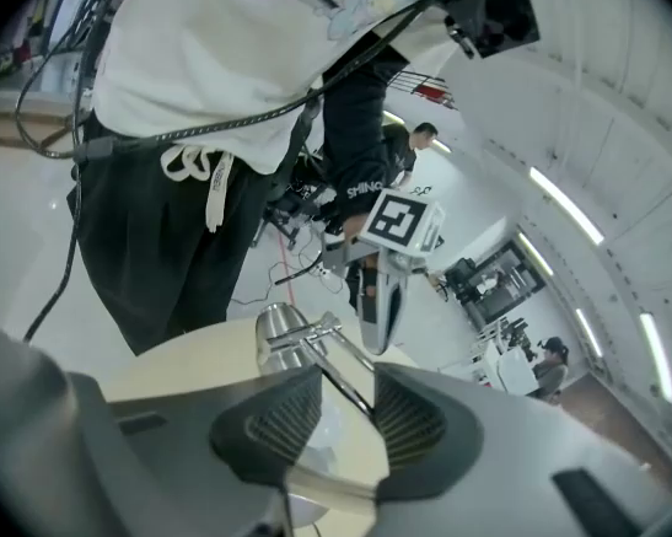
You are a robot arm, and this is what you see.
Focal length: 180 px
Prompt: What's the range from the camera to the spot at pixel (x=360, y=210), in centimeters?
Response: 24.6 cm

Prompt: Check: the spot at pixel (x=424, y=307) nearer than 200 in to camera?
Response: Yes

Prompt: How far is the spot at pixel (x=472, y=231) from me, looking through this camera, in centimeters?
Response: 336.2 cm

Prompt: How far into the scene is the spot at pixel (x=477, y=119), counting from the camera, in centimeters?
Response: 204.5 cm

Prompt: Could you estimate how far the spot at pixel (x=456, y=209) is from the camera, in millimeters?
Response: 3644 mm

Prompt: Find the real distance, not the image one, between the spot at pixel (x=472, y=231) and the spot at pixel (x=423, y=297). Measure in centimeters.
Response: 188.4 cm

